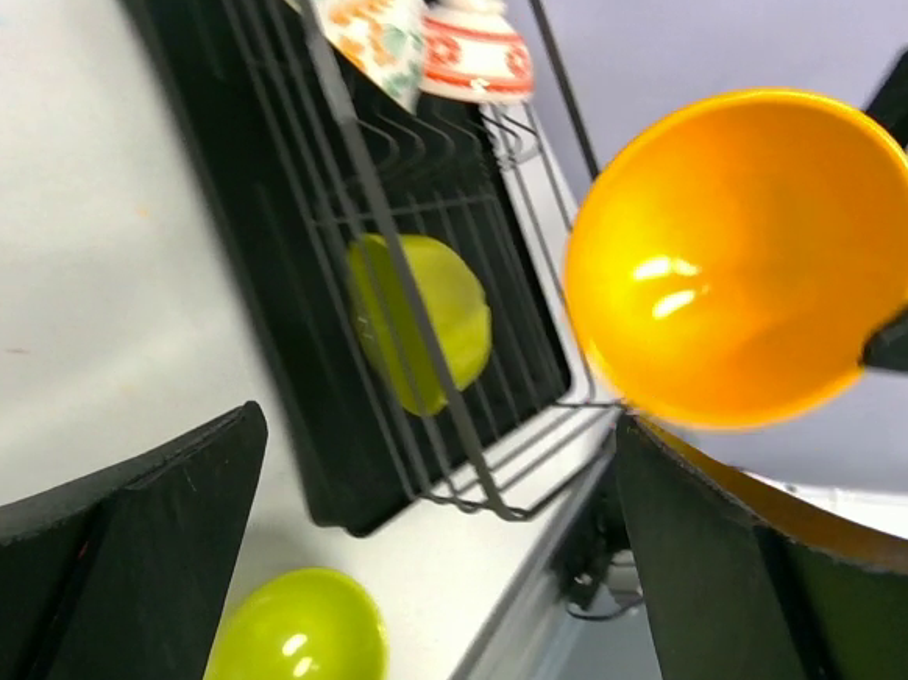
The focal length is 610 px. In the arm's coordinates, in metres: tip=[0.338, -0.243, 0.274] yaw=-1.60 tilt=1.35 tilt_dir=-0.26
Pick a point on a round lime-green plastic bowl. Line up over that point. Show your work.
Round lime-green plastic bowl: pixel (300, 652)
Going straight down, the gripper lands at: (93, 504)
Offset right in the picture ≈ 0.122 m
Offset up in the picture ≈ -0.075 m
Picture right, in the arm's axes = (cos(yaw), sin(yaw)) = (cos(-1.60), sin(-1.60)) = (-0.029, -1.000)
Picture up, in the arm's axes = (-sin(yaw), cos(yaw)) = (1.000, -0.029)
Move = offset right × picture right + offset up × picture up = 0.122 × (-0.029, -1.000) + (-0.075) × (1.000, -0.029) = (-0.079, -0.120) m
Target = tip + move = (0.338, -0.243) + (-0.079, -0.120) = (0.259, -0.363) m
Length of the move = √((-0.079)² + (-0.120)²) = 0.144 m
Already lined up (within 0.02 m)? 0.144 ≥ 0.02, so no
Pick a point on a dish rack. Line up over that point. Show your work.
Dish rack: pixel (467, 180)
Going straight down, the gripper lands at: (93, 504)
Offset right in the picture ≈ 0.209 m
Offset up in the picture ≈ 0.285 m
Picture right, in the arm's axes = (cos(yaw), sin(yaw)) = (cos(-1.60), sin(-1.60)) = (-0.029, -1.000)
Picture up, in the arm's axes = (-sin(yaw), cos(yaw)) = (1.000, -0.029)
Move = offset right × picture right + offset up × picture up = 0.209 × (-0.029, -1.000) + 0.285 × (1.000, -0.029) = (0.279, -0.217) m
Target = tip + move = (0.338, -0.243) + (0.279, -0.217) = (0.617, -0.460) m
Length of the move = √(0.279² + (-0.217)²) = 0.353 m
Already lined up (within 0.02 m)? 0.353 ≥ 0.02, so no
